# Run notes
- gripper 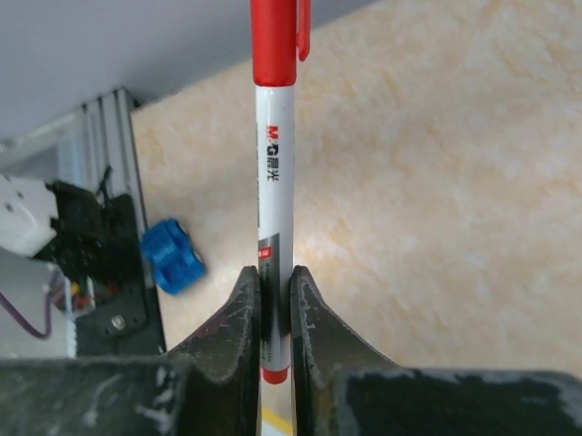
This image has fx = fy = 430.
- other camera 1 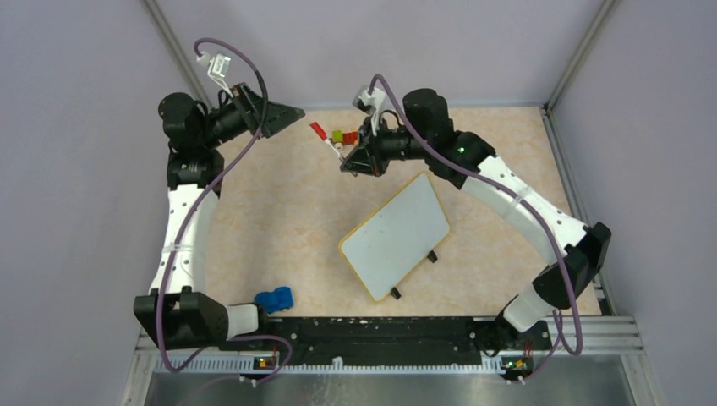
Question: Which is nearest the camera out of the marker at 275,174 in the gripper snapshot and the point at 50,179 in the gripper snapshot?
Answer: marker at 275,174 in the gripper snapshot

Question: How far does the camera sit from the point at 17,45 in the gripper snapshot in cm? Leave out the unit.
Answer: 59.7

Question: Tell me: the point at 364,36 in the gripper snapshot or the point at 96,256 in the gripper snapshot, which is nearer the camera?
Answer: point at 96,256 in the gripper snapshot

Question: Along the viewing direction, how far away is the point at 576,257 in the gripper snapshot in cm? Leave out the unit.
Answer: 42.8

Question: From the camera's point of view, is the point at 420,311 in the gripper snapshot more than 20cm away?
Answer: Yes.

